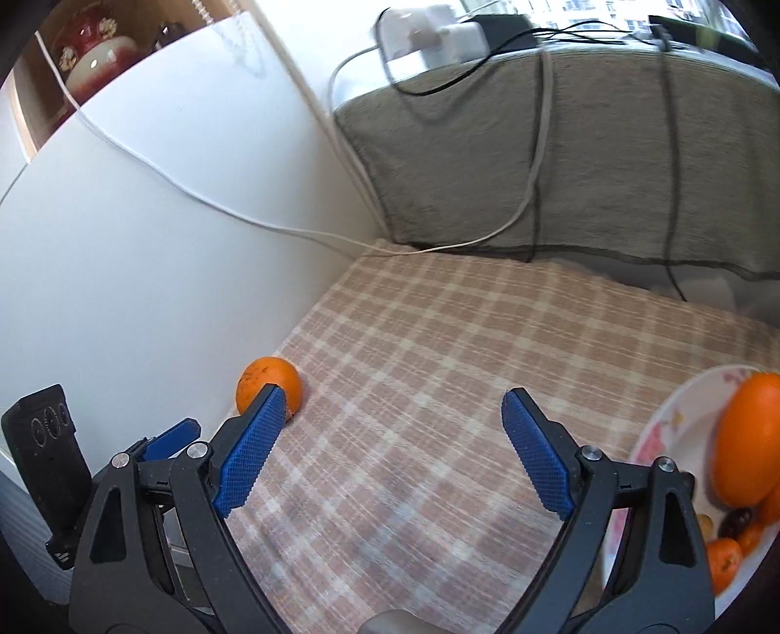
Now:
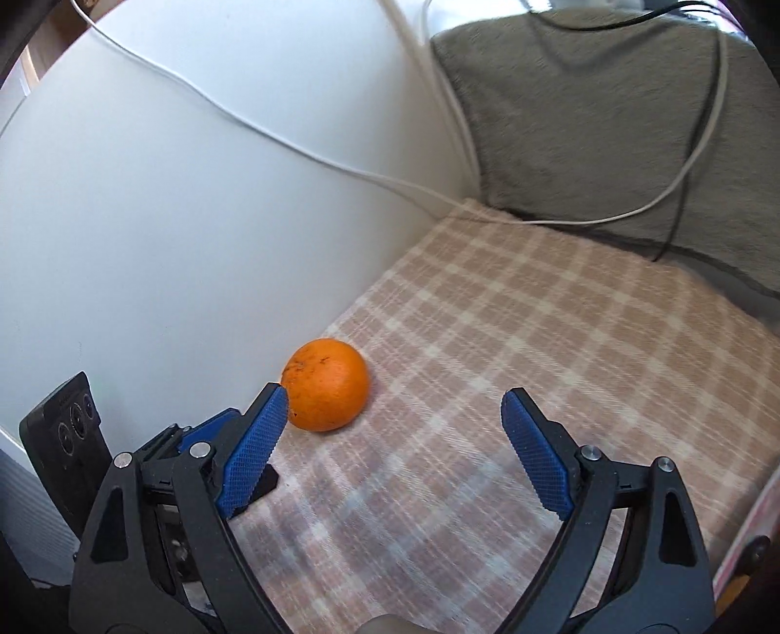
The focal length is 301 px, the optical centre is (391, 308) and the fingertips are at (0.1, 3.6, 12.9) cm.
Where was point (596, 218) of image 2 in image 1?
[479, 237]
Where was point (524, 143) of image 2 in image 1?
[411, 188]
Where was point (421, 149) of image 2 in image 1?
[334, 204]
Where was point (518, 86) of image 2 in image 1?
[398, 143]
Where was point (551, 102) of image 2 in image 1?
[423, 152]
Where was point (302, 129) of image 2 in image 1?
[239, 197]
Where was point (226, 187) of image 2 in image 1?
[185, 246]
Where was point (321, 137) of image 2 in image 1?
[254, 202]
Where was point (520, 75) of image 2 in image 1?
[398, 135]
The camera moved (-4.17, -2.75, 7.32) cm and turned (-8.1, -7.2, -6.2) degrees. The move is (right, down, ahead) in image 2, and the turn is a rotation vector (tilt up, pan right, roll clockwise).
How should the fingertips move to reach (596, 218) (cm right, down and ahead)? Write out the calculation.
Match in image 1: (479, 237)
Lens distortion: too large to triangulate
Depth by eye ≈ 22.3 cm
Right of the camera ≈ 19.0 cm
Down from the camera ≈ -8.3 cm
From the fingertips = (right, down, depth) - fingertips = (19.0, -8.3, 22.3) - (0.1, 3.6, 12.9) = (18.9, -11.9, 9.4) cm
Between the fingers? no
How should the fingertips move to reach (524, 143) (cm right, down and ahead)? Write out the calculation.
Match in image 1: (411, 188)
Lens distortion: too large to triangulate
Depth by eye ≈ 22.7 cm
Right of the camera ≈ 12.2 cm
Down from the camera ≈ -15.2 cm
From the fingertips = (right, down, depth) - fingertips = (12.2, -15.2, 22.7) - (0.1, 3.6, 12.9) = (12.1, -18.8, 9.8) cm
Between the fingers? no
